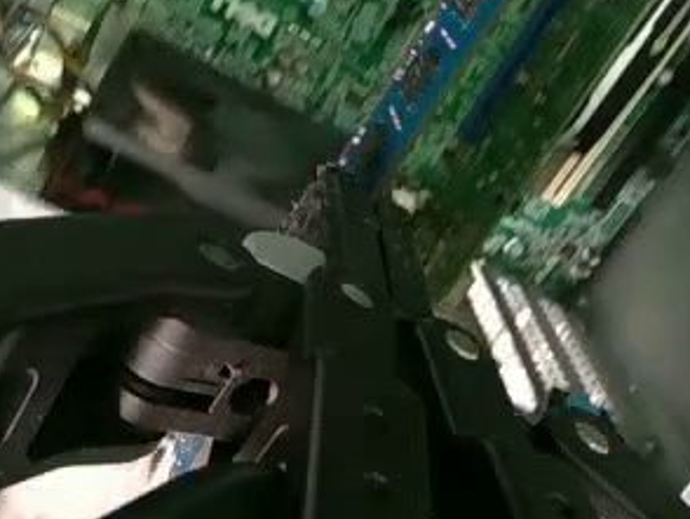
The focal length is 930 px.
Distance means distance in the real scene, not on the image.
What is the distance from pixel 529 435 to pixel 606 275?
0.295 meters

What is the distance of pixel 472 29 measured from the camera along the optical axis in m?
0.172

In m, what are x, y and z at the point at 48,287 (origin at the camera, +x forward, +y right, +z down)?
(0.094, -0.031, 0.003)

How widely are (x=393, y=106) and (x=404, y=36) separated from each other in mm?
191

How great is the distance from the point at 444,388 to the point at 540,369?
0.724 ft

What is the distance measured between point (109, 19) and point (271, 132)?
0.095 m

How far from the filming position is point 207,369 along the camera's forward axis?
0.113 meters

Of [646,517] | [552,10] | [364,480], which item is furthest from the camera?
[552,10]

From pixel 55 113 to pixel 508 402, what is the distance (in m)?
0.206

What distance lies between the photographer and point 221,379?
0.115 meters

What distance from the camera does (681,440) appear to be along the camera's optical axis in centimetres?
31.7

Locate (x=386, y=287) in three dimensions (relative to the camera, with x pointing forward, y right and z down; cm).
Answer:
(13.4, 0.6, 0.4)

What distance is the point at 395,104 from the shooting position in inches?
6.88

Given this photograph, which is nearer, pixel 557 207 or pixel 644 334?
pixel 644 334

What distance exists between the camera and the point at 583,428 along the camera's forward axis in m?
0.127

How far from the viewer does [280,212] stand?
9.03 inches

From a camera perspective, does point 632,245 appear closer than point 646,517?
No

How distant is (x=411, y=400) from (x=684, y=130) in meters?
0.312

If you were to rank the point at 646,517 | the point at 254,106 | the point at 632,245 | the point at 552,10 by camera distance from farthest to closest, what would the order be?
the point at 632,245, the point at 552,10, the point at 254,106, the point at 646,517

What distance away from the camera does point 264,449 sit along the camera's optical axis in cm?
10.3

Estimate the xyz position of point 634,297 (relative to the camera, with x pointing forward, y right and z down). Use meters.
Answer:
(0.377, 0.115, 0.015)

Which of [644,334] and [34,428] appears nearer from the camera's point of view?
[34,428]

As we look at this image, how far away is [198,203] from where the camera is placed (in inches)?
8.89
